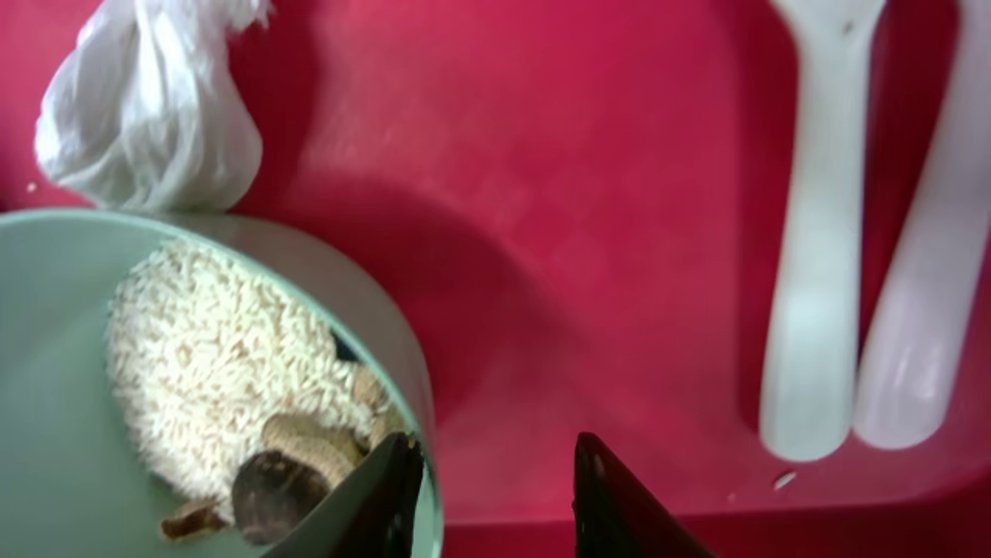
Prompt: Would pushing the crumpled white paper scrap located at x=147, y=107 toward the gripper mean moving it rightward in the camera's view? Format: JSON
Response: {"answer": "yes"}

Prompt: Tapping the pale mint bowl located at x=64, y=386 on its left edge sends it which way, toward the centre or away from the centre of the image? Format: JSON
Response: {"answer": "toward the centre"}

